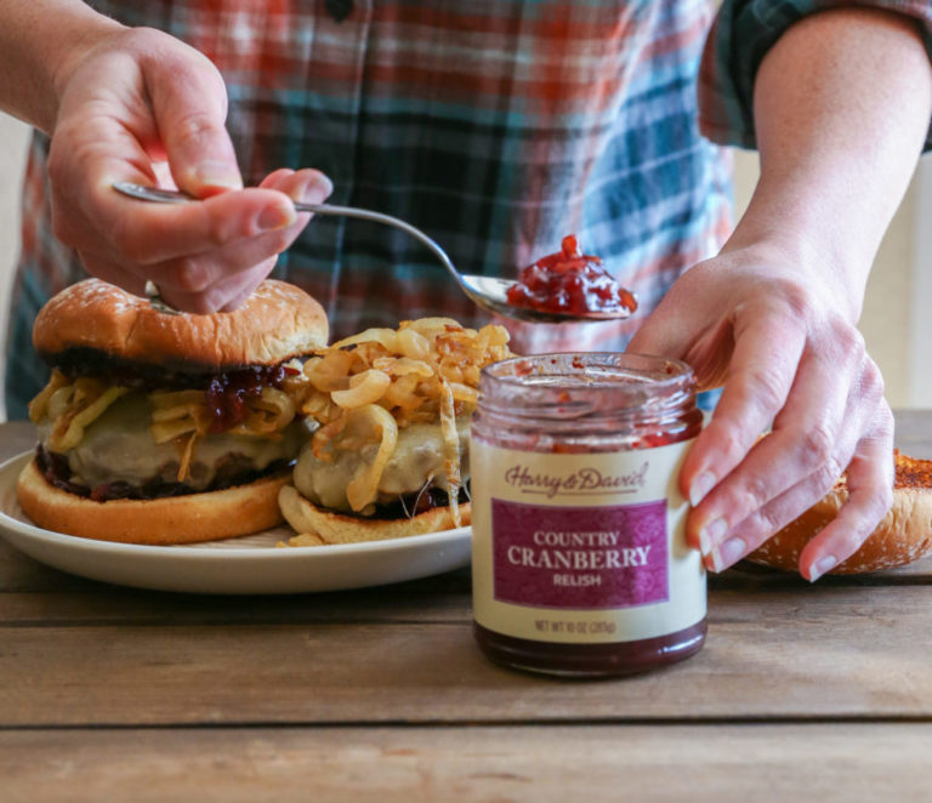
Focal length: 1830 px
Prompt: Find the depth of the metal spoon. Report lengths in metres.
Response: 0.577 metres

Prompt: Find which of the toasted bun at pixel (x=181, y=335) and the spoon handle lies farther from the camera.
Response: The toasted bun

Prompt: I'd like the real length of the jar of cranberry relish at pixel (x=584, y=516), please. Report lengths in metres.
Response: 0.091 metres

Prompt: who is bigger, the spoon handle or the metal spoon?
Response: The metal spoon

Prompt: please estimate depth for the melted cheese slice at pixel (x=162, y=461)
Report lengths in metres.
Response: 0.657 metres

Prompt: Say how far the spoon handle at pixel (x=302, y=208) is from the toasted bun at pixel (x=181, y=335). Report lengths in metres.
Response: 0.131 metres

